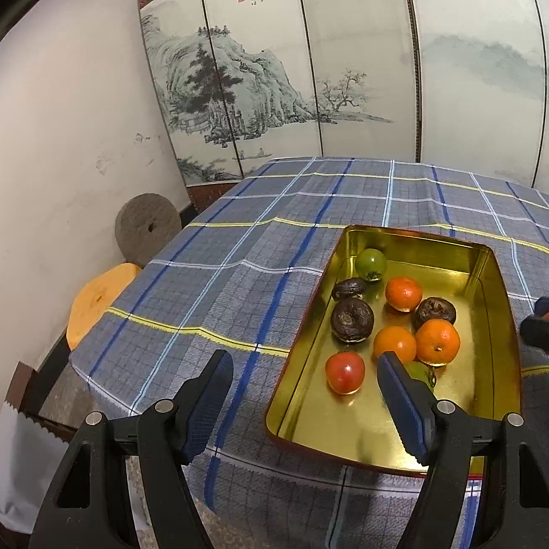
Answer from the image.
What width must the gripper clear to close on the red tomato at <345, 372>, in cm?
~3.1 cm
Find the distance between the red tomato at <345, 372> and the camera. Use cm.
~18.7 cm
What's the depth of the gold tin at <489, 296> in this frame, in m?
~0.228 m
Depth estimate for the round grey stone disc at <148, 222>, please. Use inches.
~52.5 in
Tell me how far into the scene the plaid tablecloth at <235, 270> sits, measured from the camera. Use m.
~0.314 m
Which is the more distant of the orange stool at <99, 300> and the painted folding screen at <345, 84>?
the painted folding screen
